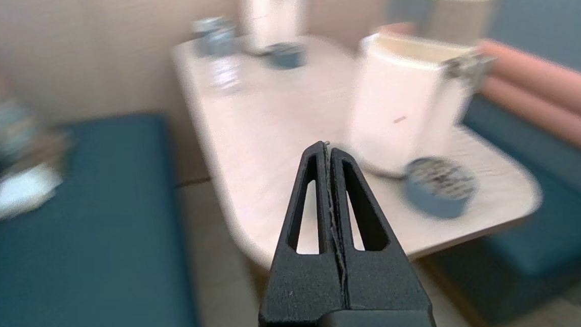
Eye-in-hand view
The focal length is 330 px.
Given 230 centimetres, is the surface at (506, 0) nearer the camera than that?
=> yep
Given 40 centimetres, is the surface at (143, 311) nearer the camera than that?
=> nope
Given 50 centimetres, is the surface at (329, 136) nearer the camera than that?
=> nope
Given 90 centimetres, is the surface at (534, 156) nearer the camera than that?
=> nope
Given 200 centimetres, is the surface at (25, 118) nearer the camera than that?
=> yep
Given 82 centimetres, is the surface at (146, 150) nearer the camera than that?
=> nope
